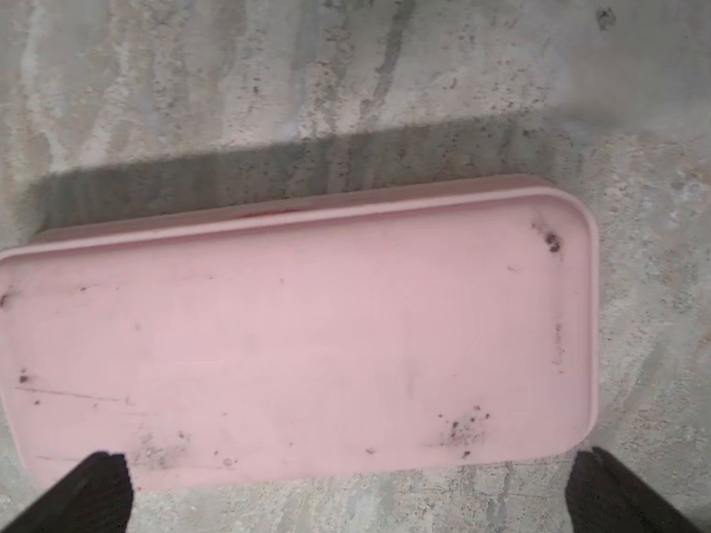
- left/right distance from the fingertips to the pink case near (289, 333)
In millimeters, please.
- From here, 14 mm to the left.
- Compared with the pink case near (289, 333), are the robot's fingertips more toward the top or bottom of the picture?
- The robot's fingertips are closer to the bottom edge than the pink case near (289, 333).
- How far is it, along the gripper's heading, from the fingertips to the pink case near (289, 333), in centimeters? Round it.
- About 5 cm along the axis.
